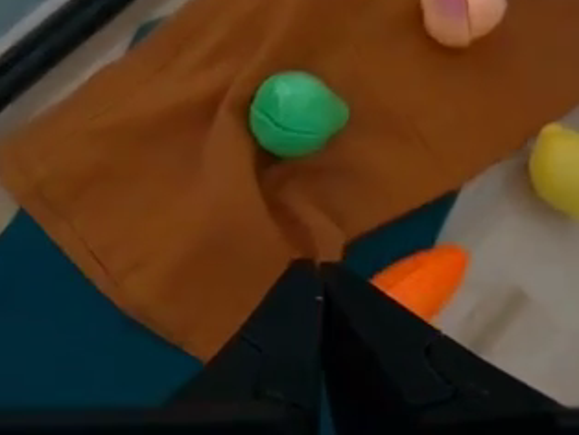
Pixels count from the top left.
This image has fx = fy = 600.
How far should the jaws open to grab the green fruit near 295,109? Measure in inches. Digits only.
2.0

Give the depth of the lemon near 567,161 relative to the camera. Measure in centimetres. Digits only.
34.7

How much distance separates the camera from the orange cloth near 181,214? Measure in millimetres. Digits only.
350

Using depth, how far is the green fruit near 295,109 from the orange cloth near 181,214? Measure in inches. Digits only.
3.5

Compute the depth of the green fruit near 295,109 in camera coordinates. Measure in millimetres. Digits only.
338

